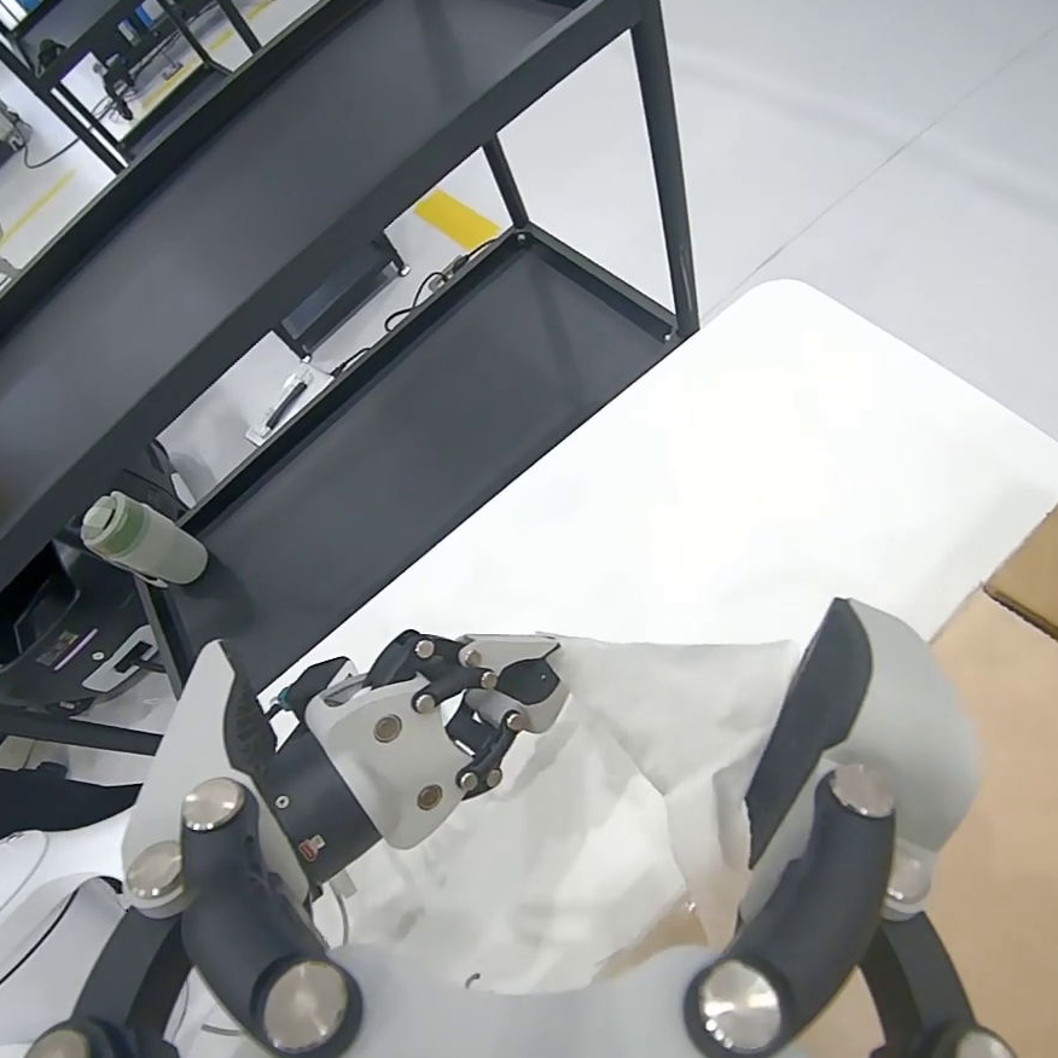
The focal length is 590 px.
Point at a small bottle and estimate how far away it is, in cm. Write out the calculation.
Position in the image: (118, 528)
Edges: (130, 569), (159, 512)
Span in the image = √((159 - 130)² + (569 - 512)²) = 64 px
Physical span ≈ 7.4 cm
Distance = focal length × physical span / span in the image = 590 × 7.4 / 64 = 68.2 cm
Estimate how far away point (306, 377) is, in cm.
133.0
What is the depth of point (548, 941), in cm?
32.3
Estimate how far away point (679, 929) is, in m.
0.290
